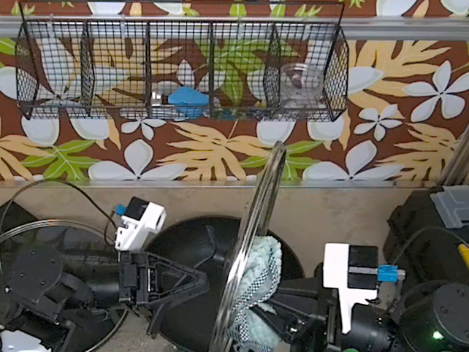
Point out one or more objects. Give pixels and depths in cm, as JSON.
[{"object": "black wire basket", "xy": [153, 62], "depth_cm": 99.2}]
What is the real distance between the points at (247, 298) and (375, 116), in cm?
78.5
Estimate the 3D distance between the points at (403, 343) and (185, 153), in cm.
78.8
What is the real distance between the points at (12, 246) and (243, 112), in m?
0.580
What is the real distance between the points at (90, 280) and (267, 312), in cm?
22.1
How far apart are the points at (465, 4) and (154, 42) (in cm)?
55.1
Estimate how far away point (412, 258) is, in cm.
97.2
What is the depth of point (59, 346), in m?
0.634
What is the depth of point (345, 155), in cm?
121.7
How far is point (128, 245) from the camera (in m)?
0.663
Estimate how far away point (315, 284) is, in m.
0.537
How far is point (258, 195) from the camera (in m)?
0.529
